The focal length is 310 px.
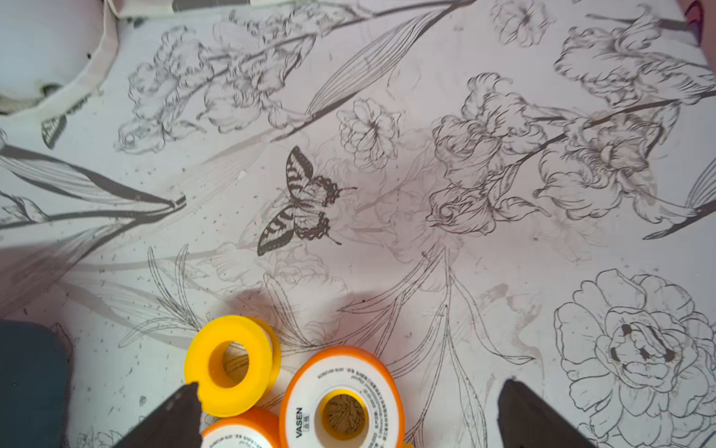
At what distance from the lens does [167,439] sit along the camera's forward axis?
7.9 centimetres

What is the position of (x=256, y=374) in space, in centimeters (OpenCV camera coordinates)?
(-6.7, 9.1, 20.1)

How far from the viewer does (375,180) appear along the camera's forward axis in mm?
258

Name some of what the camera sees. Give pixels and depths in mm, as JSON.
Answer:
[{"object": "yellow neighbour", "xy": [203, 361], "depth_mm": 203}, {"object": "orange spool", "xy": [299, 423], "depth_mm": 173}]

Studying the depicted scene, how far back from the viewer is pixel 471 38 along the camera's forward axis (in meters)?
0.289

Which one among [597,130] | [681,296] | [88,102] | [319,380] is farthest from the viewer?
[88,102]

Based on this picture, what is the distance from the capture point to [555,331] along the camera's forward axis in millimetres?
224

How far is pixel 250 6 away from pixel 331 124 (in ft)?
0.500

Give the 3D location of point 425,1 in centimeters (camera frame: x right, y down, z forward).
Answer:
(6.5, -20.0, 30.2)

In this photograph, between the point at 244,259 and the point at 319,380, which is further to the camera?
the point at 244,259

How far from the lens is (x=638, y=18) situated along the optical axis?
0.287m

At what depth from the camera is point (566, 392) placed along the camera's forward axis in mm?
214

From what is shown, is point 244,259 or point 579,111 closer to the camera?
point 244,259

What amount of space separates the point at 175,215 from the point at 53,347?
0.118 m

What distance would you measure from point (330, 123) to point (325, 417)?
212mm

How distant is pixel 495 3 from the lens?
0.978ft

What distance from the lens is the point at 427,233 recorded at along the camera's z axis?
0.804ft

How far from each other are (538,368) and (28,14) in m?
0.456
